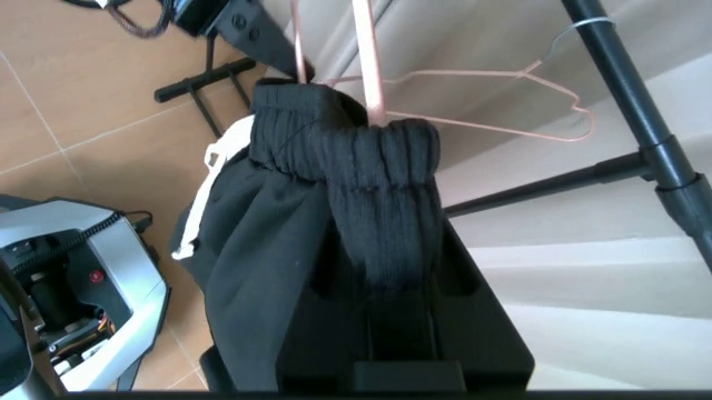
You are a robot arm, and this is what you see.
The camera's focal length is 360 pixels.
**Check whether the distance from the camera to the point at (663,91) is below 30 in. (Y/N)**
Y

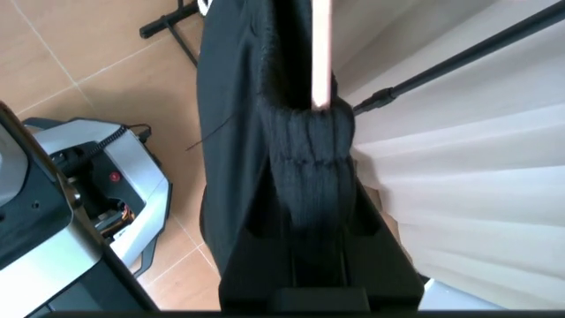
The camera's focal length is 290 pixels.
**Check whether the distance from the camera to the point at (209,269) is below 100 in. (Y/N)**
Y

